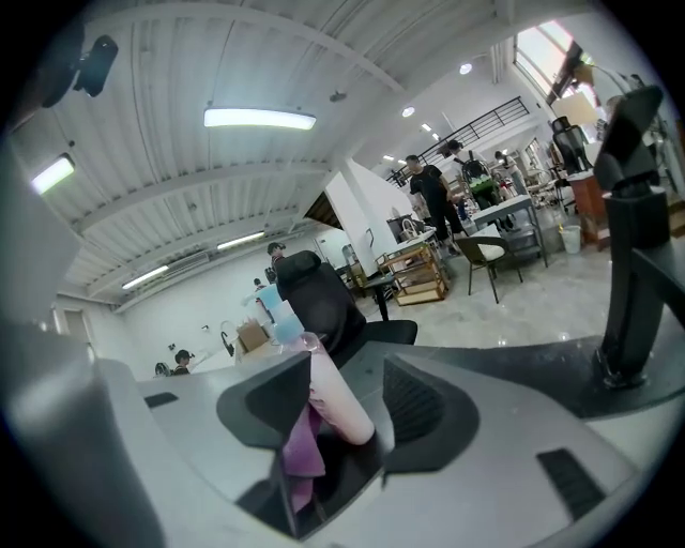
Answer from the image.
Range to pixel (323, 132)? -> That's 205.9 centimeters.
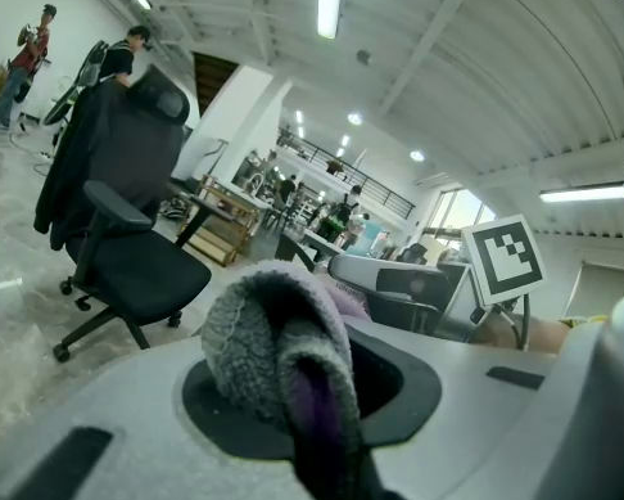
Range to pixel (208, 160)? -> That's 276.5 centimeters.
